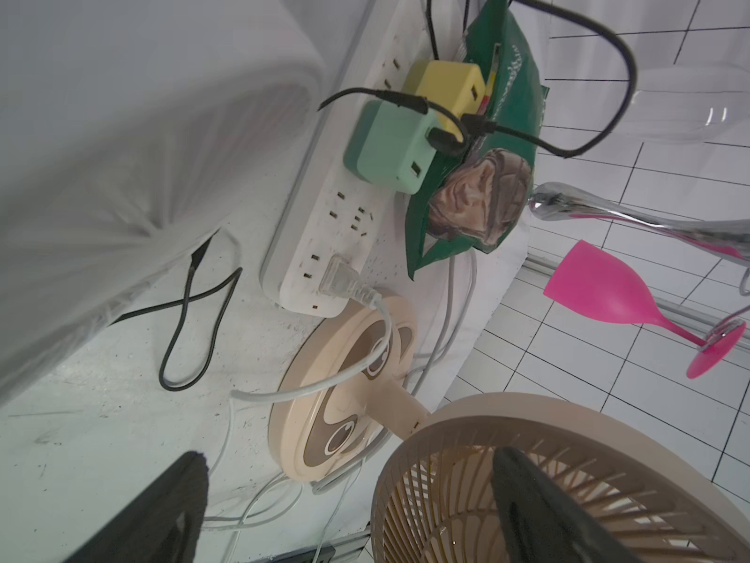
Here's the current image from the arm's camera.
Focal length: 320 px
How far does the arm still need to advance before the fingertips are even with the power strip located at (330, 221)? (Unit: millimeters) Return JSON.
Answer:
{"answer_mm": 147}
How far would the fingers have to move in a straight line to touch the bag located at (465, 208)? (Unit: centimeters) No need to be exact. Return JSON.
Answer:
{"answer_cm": 19}
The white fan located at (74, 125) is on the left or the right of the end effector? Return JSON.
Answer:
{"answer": "left"}
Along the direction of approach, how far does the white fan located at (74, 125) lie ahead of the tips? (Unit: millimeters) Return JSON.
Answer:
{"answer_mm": 77}
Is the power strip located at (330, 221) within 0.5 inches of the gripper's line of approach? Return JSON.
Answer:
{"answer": false}
